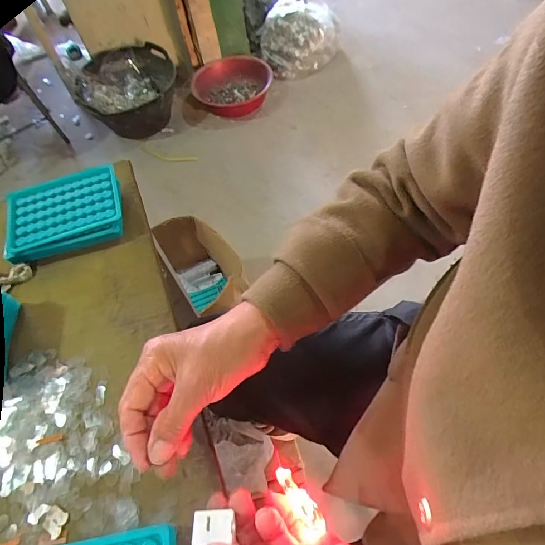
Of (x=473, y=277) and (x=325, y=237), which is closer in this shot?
(x=473, y=277)

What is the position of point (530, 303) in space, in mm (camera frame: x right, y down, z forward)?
(121, 15, 175)

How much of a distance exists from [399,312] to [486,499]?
0.246 m

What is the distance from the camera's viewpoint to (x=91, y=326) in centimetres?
37.7

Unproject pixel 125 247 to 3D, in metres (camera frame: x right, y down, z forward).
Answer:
(-0.169, -0.028, 0.428)

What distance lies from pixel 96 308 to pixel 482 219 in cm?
36.0

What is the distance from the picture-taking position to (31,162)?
1.549m

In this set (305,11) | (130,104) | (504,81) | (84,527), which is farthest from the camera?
(305,11)

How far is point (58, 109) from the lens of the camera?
1.901 metres

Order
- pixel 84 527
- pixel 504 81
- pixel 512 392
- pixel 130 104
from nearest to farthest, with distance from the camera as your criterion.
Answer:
pixel 512 392
pixel 504 81
pixel 84 527
pixel 130 104

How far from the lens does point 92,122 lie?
1592 millimetres

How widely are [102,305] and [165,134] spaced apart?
1.409 meters

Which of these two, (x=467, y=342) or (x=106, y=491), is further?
(x=106, y=491)

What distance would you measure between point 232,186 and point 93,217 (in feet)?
3.443

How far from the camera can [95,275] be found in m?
0.414

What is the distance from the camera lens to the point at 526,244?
17.6 centimetres

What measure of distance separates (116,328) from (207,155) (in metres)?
1.291

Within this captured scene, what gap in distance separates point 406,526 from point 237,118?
5.205 ft

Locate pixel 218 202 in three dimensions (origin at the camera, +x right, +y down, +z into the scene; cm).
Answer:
(-20.4, -26.4, 139.6)

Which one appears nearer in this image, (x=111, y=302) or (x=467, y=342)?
(x=467, y=342)

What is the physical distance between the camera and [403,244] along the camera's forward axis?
327 mm

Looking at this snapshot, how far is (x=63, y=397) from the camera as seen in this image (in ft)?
1.131

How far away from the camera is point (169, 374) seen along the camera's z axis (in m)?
0.269
